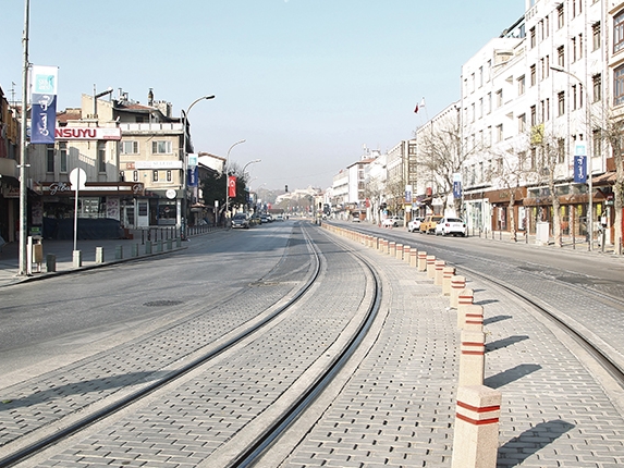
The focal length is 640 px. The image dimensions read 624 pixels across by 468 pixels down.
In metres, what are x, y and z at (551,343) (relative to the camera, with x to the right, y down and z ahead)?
(3.55, 1.62, 9.38)

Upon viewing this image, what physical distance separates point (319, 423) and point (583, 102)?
42.9 metres

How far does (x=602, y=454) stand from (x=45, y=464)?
170 inches

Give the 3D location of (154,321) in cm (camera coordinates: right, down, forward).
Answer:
(-289, 161, 1192)

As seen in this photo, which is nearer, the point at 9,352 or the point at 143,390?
the point at 143,390

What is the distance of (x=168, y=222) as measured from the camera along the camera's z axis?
72.7 meters

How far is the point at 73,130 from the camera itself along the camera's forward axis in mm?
48753

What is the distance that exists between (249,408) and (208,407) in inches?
16.3

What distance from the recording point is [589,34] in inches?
1649

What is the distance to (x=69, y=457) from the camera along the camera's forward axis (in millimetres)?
5075

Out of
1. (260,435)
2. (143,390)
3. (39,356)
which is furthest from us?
(39,356)

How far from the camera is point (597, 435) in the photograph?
5.40m

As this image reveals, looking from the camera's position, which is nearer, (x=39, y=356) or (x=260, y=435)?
(x=260, y=435)

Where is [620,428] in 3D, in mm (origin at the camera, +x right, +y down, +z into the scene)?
(2735, 1726, 5598)

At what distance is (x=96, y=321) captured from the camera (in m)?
12.0

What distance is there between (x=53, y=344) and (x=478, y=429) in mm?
7530

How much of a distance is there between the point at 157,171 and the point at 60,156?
62.7ft

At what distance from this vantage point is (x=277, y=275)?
2111 cm

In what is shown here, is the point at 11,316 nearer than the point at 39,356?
No

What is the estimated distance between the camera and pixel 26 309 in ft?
44.7

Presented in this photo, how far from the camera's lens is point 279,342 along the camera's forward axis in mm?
9732

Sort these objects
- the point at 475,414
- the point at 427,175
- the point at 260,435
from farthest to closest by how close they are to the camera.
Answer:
the point at 427,175
the point at 260,435
the point at 475,414

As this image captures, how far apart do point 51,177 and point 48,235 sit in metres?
10.8
